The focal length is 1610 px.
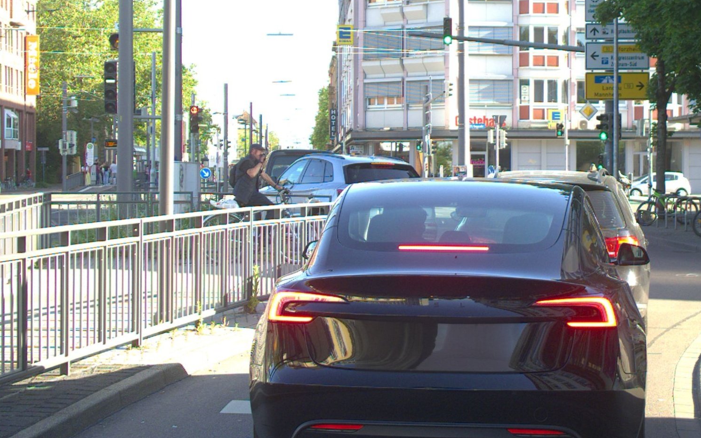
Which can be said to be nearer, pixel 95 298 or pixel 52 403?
pixel 52 403

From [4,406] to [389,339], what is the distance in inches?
129

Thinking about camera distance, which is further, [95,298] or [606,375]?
[95,298]

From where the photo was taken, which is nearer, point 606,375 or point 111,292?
point 606,375

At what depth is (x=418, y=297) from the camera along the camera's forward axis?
6.83m

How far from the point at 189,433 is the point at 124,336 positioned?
7.40 feet

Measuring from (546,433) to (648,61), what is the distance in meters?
43.0

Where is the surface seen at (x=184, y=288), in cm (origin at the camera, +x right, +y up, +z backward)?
(-128, -53, -1247)

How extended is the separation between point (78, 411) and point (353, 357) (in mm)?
2731

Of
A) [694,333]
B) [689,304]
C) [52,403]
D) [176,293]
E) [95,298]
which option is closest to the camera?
[52,403]

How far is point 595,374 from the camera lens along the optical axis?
270 inches

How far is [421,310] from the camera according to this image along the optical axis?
694 centimetres

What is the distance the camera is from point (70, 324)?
33.9ft

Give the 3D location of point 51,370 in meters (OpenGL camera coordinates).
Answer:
(-1.82, -0.92, -9.88)

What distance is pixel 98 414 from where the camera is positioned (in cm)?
919

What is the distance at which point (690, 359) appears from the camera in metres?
12.7

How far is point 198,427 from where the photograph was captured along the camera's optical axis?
30.7ft

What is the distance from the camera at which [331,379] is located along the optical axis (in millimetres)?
6988

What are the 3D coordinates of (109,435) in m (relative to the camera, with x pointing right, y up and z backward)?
(-1.34, -1.20, -9.01)

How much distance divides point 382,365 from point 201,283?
248 inches

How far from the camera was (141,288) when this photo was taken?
11.6 m

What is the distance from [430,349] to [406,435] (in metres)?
0.38

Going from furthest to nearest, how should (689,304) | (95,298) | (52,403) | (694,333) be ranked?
1. (689,304)
2. (694,333)
3. (95,298)
4. (52,403)
